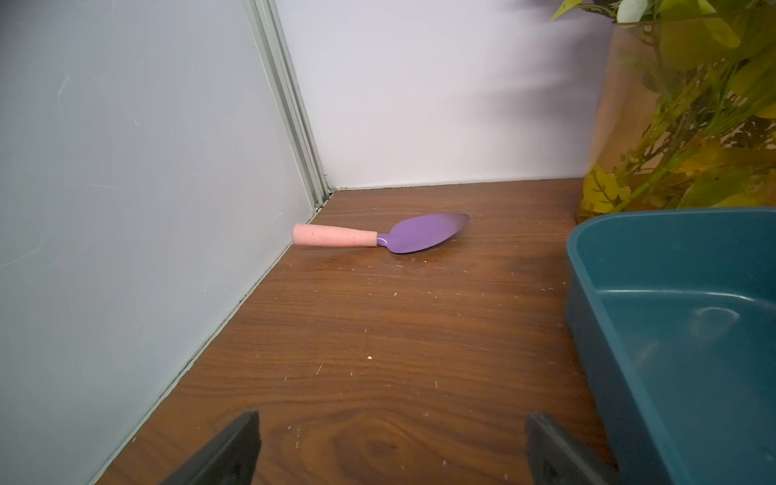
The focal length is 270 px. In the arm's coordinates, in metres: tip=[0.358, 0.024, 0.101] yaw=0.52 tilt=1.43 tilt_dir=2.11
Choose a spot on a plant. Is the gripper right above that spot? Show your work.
Plant: pixel (701, 160)
Going straight down, the gripper lands: below the picture
Error right in the picture ≈ 0.254 m
Error up in the picture ≈ 0.172 m
Picture right, in the arm's axes = (cos(yaw), sin(yaw)) = (cos(0.52), sin(0.52)) = (0.868, 0.497)
Picture up, in the arm's axes = (-sin(yaw), cos(yaw)) = (-0.497, 0.868)
Move = error right × picture right + error up × picture up = 0.254 × (0.868, 0.497) + 0.172 × (-0.497, 0.868) = (0.135, 0.276) m
New position = tip + move = (0.358, 0.024) + (0.135, 0.276) = (0.493, 0.300) m
Distance to move = √(0.135² + 0.276²) = 0.307 m
Lined up (within 0.02 m)? 0.307 ≥ 0.02, so no
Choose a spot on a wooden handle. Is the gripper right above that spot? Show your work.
Wooden handle: pixel (311, 235)
Going straight down, the gripper lands: below the picture
Error right in the picture ≈ -0.106 m
Error up in the picture ≈ 0.254 m
Picture right, in the arm's axes = (cos(yaw), sin(yaw)) = (cos(0.52), sin(0.52)) = (0.868, 0.497)
Picture up, in the arm's axes = (-sin(yaw), cos(yaw)) = (-0.497, 0.868)
Move = error right × picture right + error up × picture up = -0.106 × (0.868, 0.497) + 0.254 × (-0.497, 0.868) = (-0.218, 0.168) m
New position = tip + move = (0.358, 0.024) + (-0.218, 0.168) = (0.140, 0.192) m
Distance to move = √((-0.218)² + 0.168²) = 0.275 m
Lined up (within 0.02 m)? 0.275 ≥ 0.02, so no
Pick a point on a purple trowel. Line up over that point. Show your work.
Purple trowel: pixel (418, 233)
Going straight down, the gripper lands: below the picture
Error right in the picture ≈ 0.030 m
Error up in the picture ≈ 0.247 m
Picture right, in the arm's axes = (cos(yaw), sin(yaw)) = (cos(0.52), sin(0.52)) = (0.868, 0.497)
Picture up, in the arm's axes = (-sin(yaw), cos(yaw)) = (-0.497, 0.868)
Move = error right × picture right + error up × picture up = 0.030 × (0.868, 0.497) + 0.247 × (-0.497, 0.868) = (-0.097, 0.229) m
New position = tip + move = (0.358, 0.024) + (-0.097, 0.229) = (0.261, 0.253) m
Distance to move = √((-0.097)² + 0.229²) = 0.249 m
Already lined up (within 0.02 m)? 0.249 ≥ 0.02, so no
